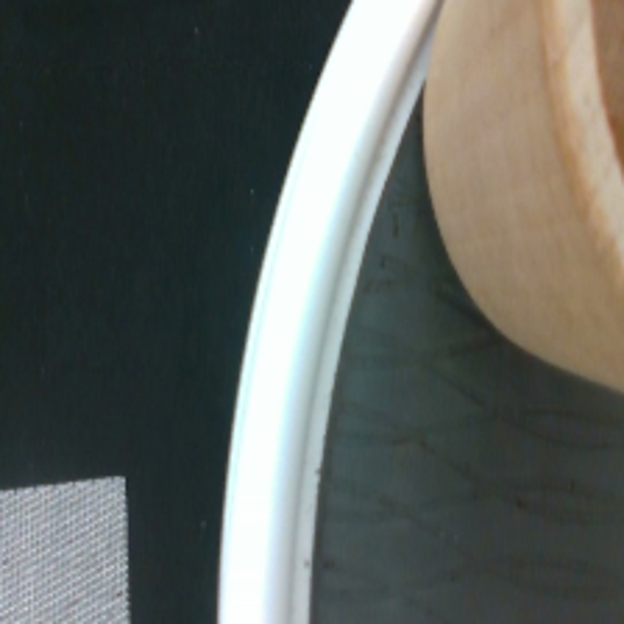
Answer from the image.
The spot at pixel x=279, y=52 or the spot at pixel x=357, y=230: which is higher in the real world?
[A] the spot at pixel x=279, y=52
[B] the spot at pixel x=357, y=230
B
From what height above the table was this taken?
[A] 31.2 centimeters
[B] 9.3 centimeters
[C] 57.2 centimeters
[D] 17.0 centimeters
A
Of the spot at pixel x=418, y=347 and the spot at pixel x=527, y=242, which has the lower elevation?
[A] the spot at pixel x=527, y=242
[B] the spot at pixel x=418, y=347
B
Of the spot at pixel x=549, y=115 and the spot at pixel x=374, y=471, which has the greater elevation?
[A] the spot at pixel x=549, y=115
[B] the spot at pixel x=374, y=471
A
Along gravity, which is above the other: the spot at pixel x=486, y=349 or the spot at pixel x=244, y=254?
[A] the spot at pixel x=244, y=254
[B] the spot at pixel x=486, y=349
B
